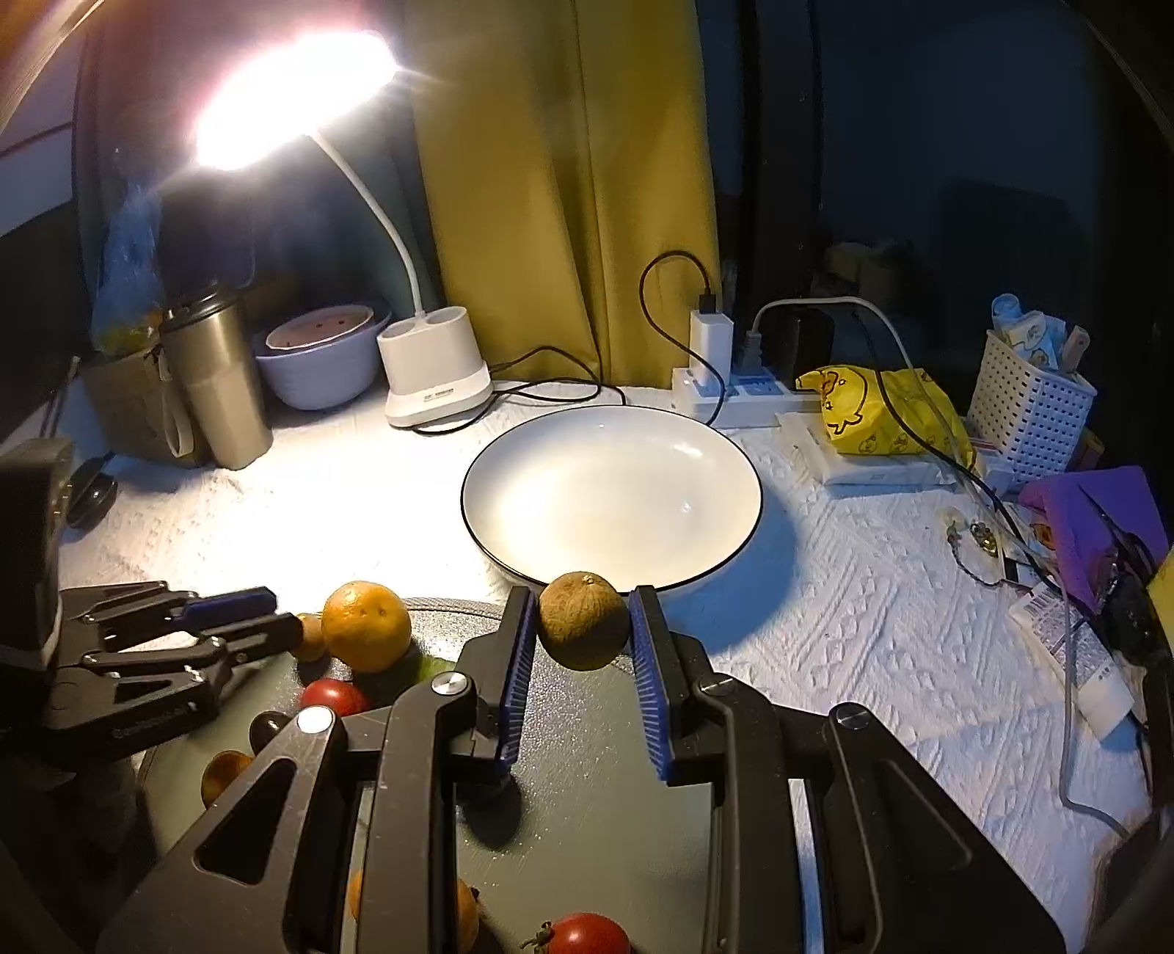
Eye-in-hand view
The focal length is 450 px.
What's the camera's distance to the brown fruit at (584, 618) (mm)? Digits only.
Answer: 106
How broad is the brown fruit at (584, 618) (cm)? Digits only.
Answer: 2.3
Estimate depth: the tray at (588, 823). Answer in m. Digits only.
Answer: 0.137
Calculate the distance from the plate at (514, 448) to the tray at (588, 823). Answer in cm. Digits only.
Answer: 23.7
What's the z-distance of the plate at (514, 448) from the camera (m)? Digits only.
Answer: 0.311
